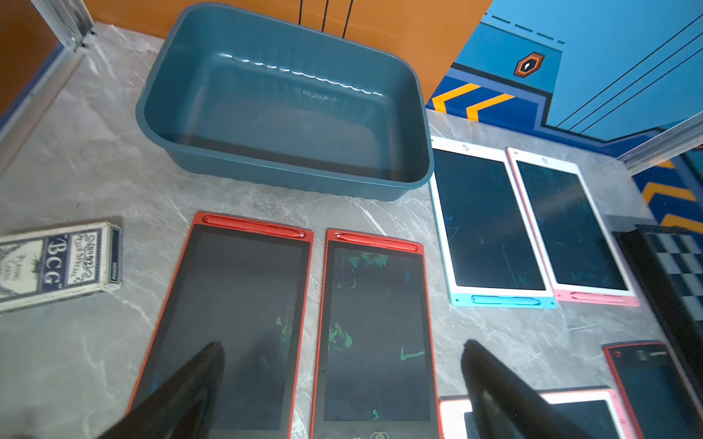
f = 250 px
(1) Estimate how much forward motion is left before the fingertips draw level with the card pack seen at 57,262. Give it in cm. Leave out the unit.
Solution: 12.2
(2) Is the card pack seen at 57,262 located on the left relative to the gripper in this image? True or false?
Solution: True.
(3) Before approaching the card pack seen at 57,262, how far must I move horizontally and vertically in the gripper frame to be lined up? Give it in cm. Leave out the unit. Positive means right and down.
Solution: -26.5, 5.0
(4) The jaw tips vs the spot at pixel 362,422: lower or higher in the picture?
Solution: Higher.
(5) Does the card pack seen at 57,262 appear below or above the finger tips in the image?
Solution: Above.
